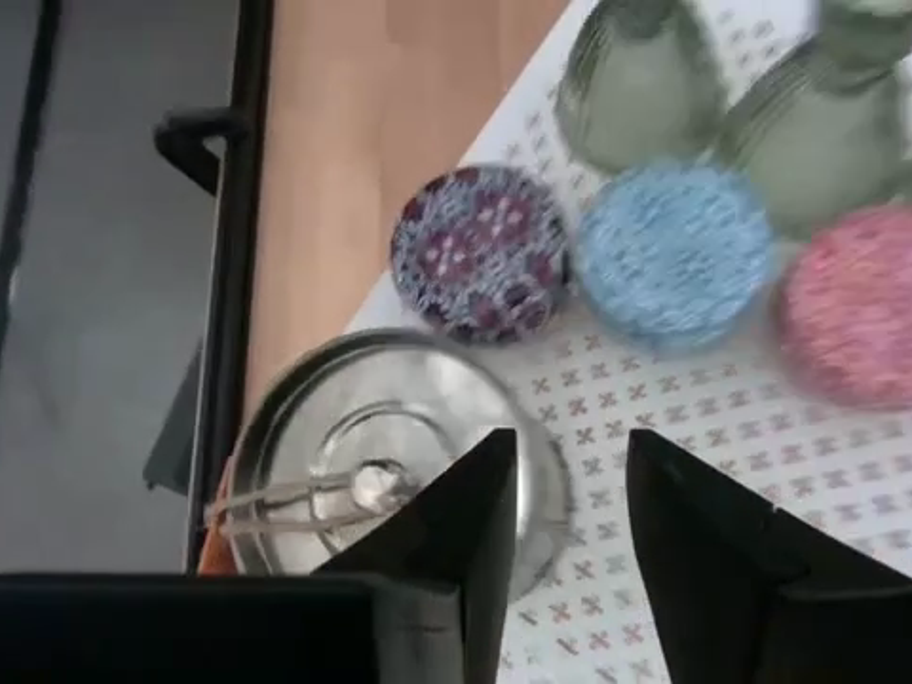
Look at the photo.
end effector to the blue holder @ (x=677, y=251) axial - 3.9 in
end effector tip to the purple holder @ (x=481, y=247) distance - 4.5 in
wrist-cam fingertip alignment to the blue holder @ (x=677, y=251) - right: 1.7 in, up: 0.7 in
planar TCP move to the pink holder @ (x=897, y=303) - right: 4.1 in, up: 0.2 in
